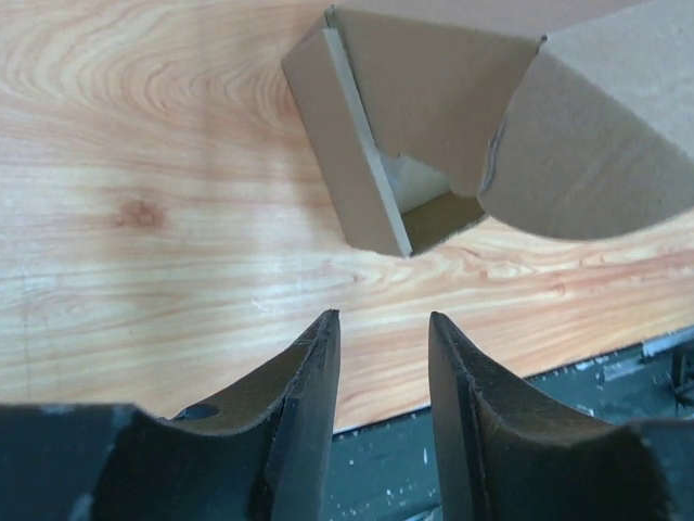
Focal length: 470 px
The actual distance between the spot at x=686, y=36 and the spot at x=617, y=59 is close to 2cm.
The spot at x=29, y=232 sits 18cm from the camera.
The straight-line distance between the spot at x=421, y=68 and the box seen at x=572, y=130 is 6cm.
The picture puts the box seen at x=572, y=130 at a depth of 10cm.
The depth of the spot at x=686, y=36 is 10cm.
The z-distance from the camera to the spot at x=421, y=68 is 14cm.
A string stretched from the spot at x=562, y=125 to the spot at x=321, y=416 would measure 8cm.
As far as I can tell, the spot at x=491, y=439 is 6cm from the camera.
